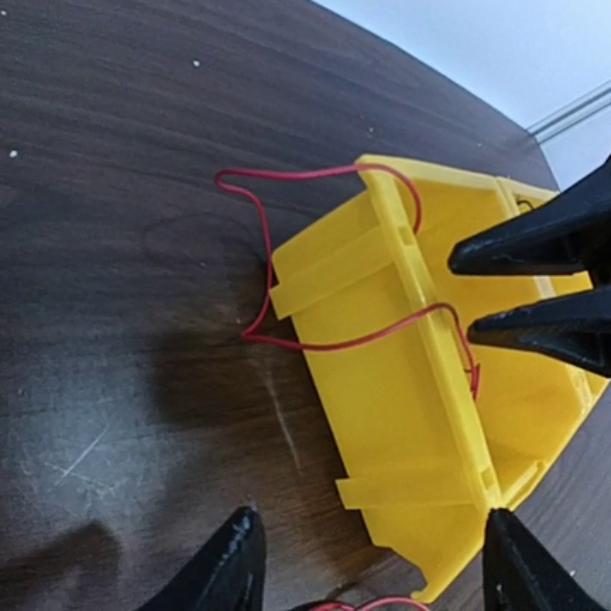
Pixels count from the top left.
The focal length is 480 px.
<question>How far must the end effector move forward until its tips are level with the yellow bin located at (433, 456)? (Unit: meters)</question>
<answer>0.066 m</answer>
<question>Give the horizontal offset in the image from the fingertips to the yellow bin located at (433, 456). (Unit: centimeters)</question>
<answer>Right by 2.2 cm</answer>
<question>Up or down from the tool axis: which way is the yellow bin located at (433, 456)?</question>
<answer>Down</answer>
